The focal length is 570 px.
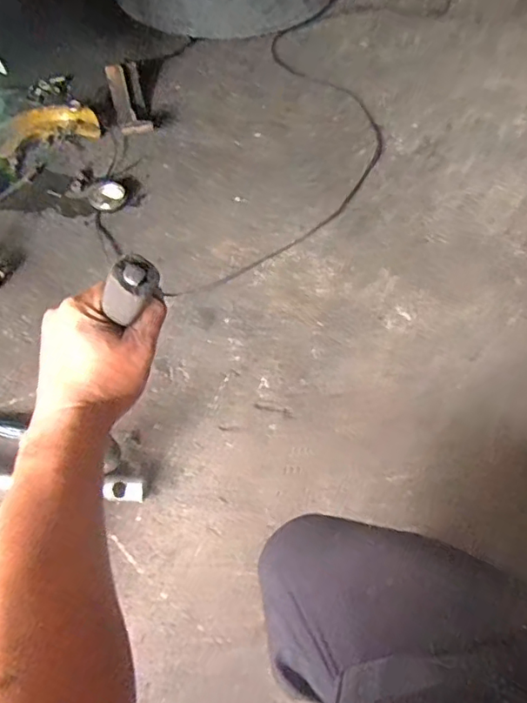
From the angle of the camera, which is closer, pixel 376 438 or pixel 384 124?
pixel 376 438

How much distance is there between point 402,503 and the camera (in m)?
0.878

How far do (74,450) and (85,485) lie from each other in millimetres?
25

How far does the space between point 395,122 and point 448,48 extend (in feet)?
1.806

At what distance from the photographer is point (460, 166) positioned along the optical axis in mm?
1414

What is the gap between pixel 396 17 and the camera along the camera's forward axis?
188.6 cm

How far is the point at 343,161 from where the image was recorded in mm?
1430

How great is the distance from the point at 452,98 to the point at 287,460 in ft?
4.058

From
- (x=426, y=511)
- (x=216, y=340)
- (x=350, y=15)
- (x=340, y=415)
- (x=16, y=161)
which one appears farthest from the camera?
(x=350, y=15)

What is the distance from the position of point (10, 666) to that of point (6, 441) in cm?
74.2

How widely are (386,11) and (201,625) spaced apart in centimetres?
191.0

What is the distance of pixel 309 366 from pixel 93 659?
2.571 ft

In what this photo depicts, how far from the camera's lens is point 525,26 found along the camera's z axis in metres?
1.915

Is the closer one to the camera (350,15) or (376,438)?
(376,438)

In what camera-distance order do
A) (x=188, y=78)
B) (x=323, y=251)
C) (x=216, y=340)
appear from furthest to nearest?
(x=188, y=78)
(x=323, y=251)
(x=216, y=340)

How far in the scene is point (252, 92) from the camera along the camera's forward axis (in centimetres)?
162.4

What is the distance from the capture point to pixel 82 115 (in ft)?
4.671

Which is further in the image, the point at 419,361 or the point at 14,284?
the point at 14,284

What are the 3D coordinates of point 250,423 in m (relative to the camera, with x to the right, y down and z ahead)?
(-0.021, 0.121, 0.970)

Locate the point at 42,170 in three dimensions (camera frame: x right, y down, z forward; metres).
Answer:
(-0.532, -0.434, 1.371)

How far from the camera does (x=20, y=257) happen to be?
4.000ft

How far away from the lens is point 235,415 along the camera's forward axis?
98.0 cm

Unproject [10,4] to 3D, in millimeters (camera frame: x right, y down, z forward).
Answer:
(-730, -998, 1639)
